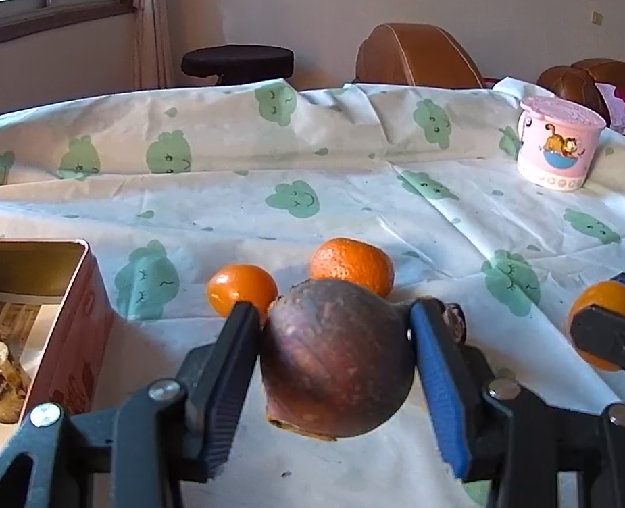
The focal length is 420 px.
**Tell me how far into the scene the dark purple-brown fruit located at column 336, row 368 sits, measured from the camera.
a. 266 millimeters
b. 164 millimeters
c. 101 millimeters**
c

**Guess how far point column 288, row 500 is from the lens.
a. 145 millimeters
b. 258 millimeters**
a

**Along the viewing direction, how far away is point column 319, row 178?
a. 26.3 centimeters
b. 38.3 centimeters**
b

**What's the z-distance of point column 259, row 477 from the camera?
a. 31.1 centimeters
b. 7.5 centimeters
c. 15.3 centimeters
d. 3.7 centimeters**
c

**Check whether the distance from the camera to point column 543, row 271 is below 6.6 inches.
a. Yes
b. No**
b

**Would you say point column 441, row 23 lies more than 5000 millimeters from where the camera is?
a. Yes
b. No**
b

